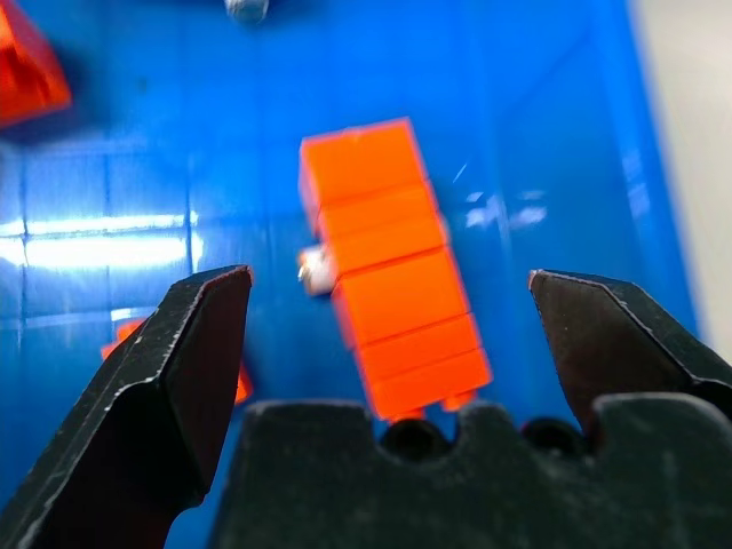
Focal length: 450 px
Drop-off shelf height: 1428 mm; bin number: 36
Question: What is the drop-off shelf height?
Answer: 1428 mm

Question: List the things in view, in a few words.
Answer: Blue tray, orange block pieces, dark gripper fingers

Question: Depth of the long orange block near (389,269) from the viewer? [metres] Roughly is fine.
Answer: 0.11 metres

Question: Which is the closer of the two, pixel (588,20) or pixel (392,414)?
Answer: pixel (392,414)

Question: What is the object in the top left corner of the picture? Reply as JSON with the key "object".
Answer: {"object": "orange plastic piece"}

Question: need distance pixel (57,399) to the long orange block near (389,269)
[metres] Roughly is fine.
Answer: 0.10 metres

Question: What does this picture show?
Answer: A gripper is open above a blue tray, with a long orange piece made of joined blocks between its dark fingers and other orange pieces nearby.

